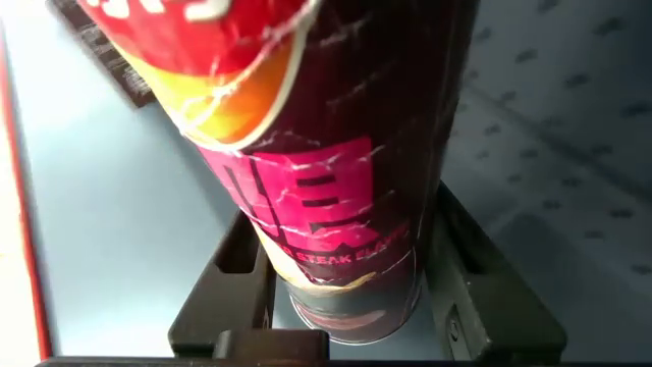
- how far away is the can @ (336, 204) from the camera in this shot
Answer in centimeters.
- The camera is 6.8cm from the can @ (336, 204).
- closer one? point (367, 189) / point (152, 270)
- That would be point (367, 189).
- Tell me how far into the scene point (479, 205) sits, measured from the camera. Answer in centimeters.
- Close to 22.8cm.
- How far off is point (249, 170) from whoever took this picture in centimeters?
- Roughly 6.3cm.
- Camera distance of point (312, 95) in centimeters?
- Somewhere near 5.0cm.
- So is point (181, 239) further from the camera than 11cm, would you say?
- yep
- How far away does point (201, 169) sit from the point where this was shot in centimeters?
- Roughly 28.2cm.
